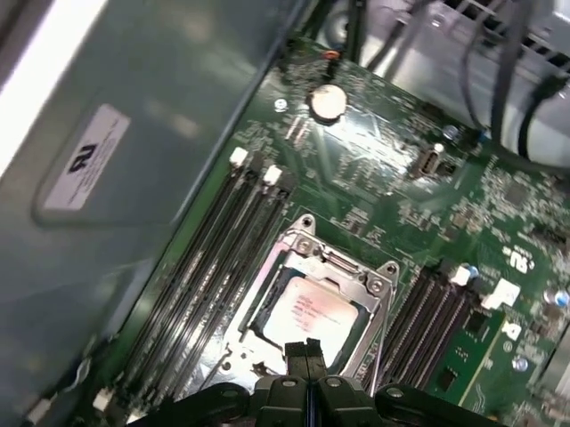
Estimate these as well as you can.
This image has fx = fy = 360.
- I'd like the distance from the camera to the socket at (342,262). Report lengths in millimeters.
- 197 millimeters
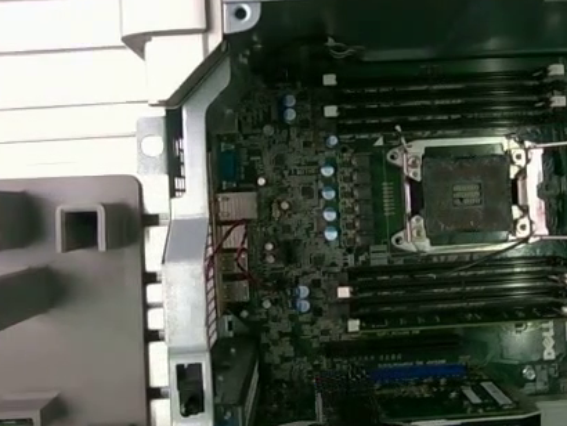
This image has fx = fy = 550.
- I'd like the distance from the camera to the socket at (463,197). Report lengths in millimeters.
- 356 millimeters
